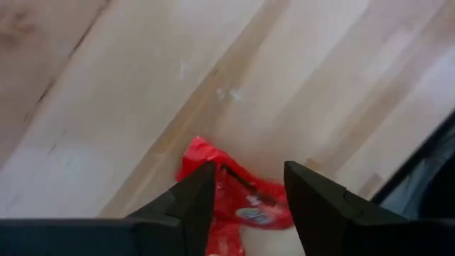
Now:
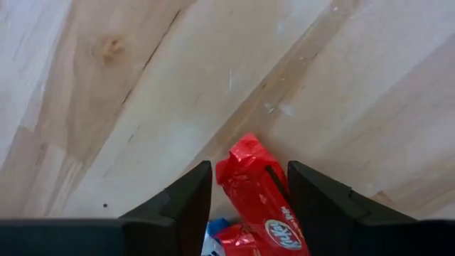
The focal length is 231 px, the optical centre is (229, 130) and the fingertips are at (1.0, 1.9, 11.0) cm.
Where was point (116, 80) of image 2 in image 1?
[27, 69]
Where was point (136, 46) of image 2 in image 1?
[56, 25]
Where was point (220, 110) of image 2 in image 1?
[171, 101]
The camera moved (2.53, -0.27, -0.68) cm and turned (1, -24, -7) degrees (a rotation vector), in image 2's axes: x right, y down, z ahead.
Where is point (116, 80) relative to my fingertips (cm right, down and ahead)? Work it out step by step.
Match in image 1: (27, 69)
Lens distortion: small
Corrected for the turn = (27, 69) rotated by (-1, 24, 7) degrees = (164, 72)
Disparity in x = 164 - 116 = 48 px
Pixels from centre = 164 - 229 = -65 px
Depth = (focal length · move right - pixels from centre · move ahead) / disparity = (231 · 2.53 - (-65) · (-0.68)) / 48 = (584.43 - 44.2) / 48 = 540.23 / 48 = 11.3 cm
Right of the camera = (x - centre x) · depth / focal length = (116 - 229) · 11.3 / 231 = -5.5 cm
Down from the camera = (y - centre y) · depth / focal length = (80 - 130) · 11.3 / 231 = -2.4 cm
From the fingertips = (right, down, depth) - fingertips = (-5.5, -2.4, 11.3) - (1.0, 1.9, 11.0) = (-6.5, -4.3, 0.3) cm
Between the fingers? no
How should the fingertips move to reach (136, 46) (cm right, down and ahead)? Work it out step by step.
Match in image 1: (56, 25)
Lens distortion: small
Corrected for the turn = (56, 25) rotated by (-1, 24, 7) degrees = (187, 36)
Disparity in x = 187 - 136 = 51 px
Pixels from centre = 187 - 229 = -42 px
Depth = (focal length · move right - pixels from centre · move ahead) / disparity = (231 · 2.53 - (-42) · (-0.68)) / 51 = (584.43 - 28.56) / 51 = 555.87 / 51 = 10.9 cm
Right of the camera = (x - centre x) · depth / focal length = (136 - 229) · 10.9 / 231 = -4.4 cm
Down from the camera = (y - centre y) · depth / focal length = (46 - 130) · 10.9 / 231 = -4.0 cm
From the fingertips = (right, down, depth) - fingertips = (-4.4, -4.0, 10.9) - (1.0, 1.9, 11.0) = (-5.4, -5.9, -0.1) cm
Between the fingers? no
